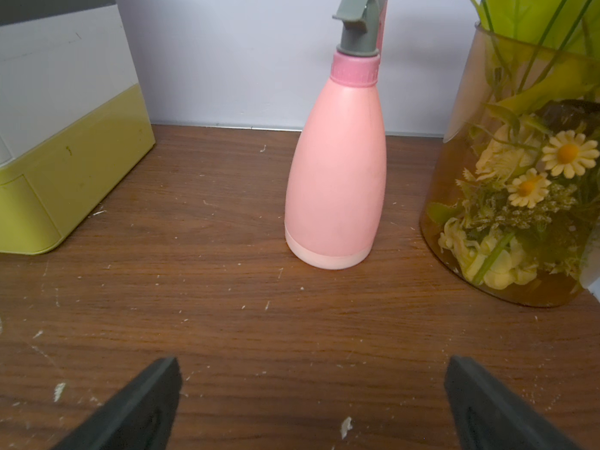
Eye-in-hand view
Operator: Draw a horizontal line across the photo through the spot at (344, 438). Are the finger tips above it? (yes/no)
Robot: Yes.
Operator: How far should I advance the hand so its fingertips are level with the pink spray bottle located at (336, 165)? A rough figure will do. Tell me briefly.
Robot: 0.13 meters forward.
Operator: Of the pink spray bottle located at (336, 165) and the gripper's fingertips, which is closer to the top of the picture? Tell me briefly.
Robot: The pink spray bottle located at (336, 165) is closer to the top edge than the gripper's fingertips.
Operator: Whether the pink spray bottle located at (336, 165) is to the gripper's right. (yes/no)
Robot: Yes
